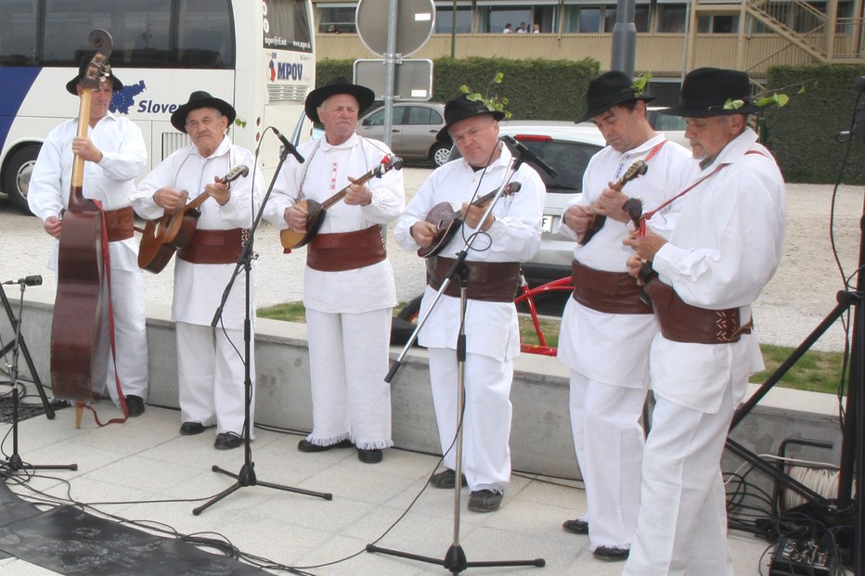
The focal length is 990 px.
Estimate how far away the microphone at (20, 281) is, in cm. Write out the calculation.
Opposite edges: (3, 282), (42, 280)
True span across the view ≈ 21.7 cm
Span in the image = sqrt((42 - 3)^2 + (282 - 280)^2) = 39 px
Distance = focal length * true span / span in the image = 990 * 21.7 / 39 = 550.8 cm
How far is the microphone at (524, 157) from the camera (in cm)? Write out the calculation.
Opposite edges: (502, 136), (553, 177)
True span across the view ≈ 26.0 cm
Span in the image = sqrt((553 - 502)^2 + (177 - 136)^2) = 65 px
Distance = focal length * true span / span in the image = 990 * 26.0 / 65 = 396.0 cm
